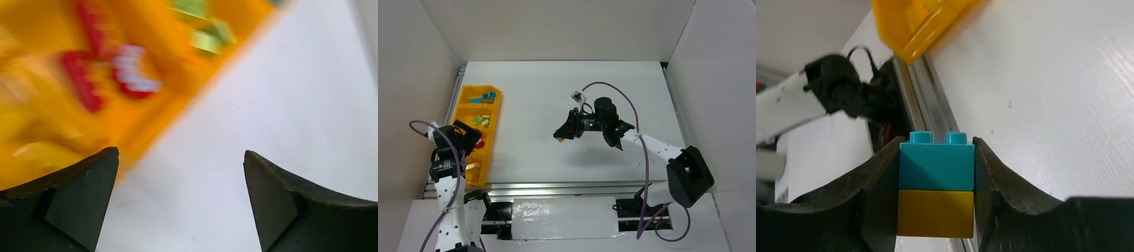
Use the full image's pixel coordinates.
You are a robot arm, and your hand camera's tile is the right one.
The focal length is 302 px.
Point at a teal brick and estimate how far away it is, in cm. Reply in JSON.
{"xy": [936, 166], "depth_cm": 12.1}
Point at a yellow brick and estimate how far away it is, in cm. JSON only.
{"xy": [936, 214], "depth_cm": 11.9}
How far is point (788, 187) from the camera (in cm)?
79.9
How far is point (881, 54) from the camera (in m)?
0.617
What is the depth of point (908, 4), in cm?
59.4
